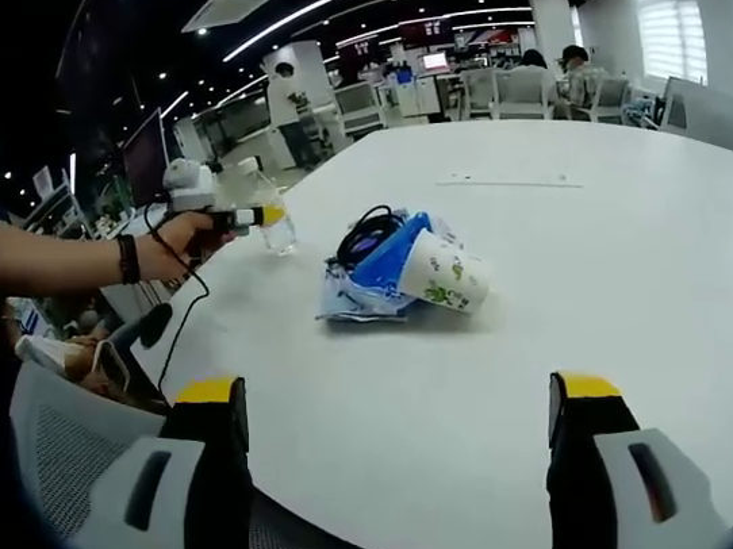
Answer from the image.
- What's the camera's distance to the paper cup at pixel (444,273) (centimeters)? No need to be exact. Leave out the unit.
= 25
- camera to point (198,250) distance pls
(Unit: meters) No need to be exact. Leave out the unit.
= 0.35
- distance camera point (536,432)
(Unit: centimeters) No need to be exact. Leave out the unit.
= 16
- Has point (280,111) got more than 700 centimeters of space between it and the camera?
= Nope.
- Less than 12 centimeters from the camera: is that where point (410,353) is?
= Nope.
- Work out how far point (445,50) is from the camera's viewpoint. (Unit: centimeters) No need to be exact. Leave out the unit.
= 235
